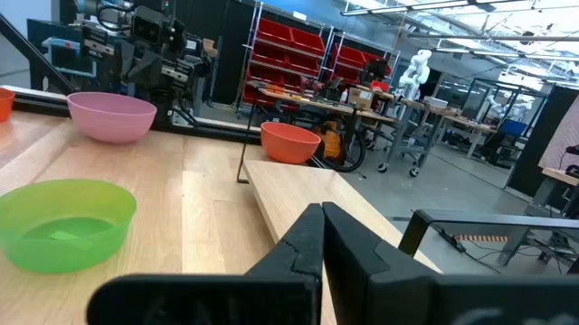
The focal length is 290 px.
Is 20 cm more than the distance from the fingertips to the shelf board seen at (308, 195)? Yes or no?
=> no
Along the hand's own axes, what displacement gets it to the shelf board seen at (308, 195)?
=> 1.5 cm to the right; 15.2 cm down; 31.7 cm forward
